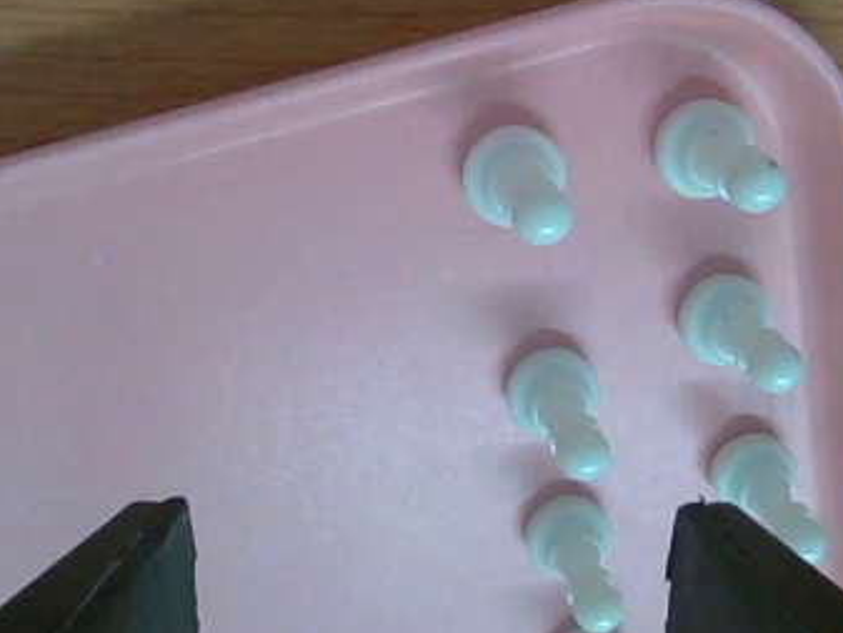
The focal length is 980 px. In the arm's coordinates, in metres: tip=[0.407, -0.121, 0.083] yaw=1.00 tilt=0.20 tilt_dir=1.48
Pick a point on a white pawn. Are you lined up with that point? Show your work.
White pawn: pixel (706, 153)
Where the gripper would land: (364, 287)
Gap right in the image ≈ 0.051 m
Gap up in the image ≈ 0.022 m
Image right, in the arm's axes = (cos(yaw), sin(yaw)) = (cos(1.00), sin(1.00)) = (0.540, 0.841)
Image up, in the arm's axes = (-sin(yaw), cos(yaw)) = (-0.841, 0.540)
Move = gap right · image right + gap up · image up = 0.051 · (0.540, 0.841) + 0.022 · (-0.841, 0.540) = (0.009, 0.055) m
Target = tip + move = (0.407, -0.121) + (0.009, 0.055) = (0.416, -0.066) m
Length of the move = √(0.009² + 0.055²) = 0.056 m
Lined up (within 0.02 m)? 0.056 ≥ 0.02, so no
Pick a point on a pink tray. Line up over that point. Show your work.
Pink tray: pixel (246, 303)
Where the gripper would land: (364, 287)
Gap right in the image ≈ -0.019 m
Gap up in the image ≈ -0.002 m
Image right, in the arm's axes = (cos(yaw), sin(yaw)) = (cos(1.00), sin(1.00)) = (0.540, 0.841)
Image up, in the arm's axes = (-sin(yaw), cos(yaw)) = (-0.841, 0.540)
Move = gap right · image right + gap up · image up = -0.019 · (0.540, 0.841) + (-0.002) · (-0.841, 0.540) = (-0.009, -0.017) m
Target = tip + move = (0.407, -0.121) + (-0.009, -0.017) = (0.398, -0.138) m
Length of the move = √((-0.009)² + (-0.017)²) = 0.019 m
Lined up before moving (within 0.02 m)? 0.019 < 0.02, so yes
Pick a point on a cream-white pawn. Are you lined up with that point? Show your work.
Cream-white pawn: pixel (751, 469)
Where the gripper would land: (364, 287)
Gap right in the image ≈ 0.068 m
Gap up in the image ≈ -0.039 m
Image right, in the arm's axes = (cos(yaw), sin(yaw)) = (cos(1.00), sin(1.00)) = (0.540, 0.841)
Image up, in the arm's axes = (-sin(yaw), cos(yaw)) = (-0.841, 0.540)
Move = gap right · image right + gap up · image up = 0.068 · (0.540, 0.841) + (-0.039) · (-0.841, 0.540) = (0.070, 0.036) m
Target = tip + move = (0.407, -0.121) + (0.070, 0.036) = (0.477, -0.085) m
Length of the move = √(0.070² + 0.036²) = 0.079 m
Lined up (within 0.02 m)? 0.079 ≥ 0.02, so no
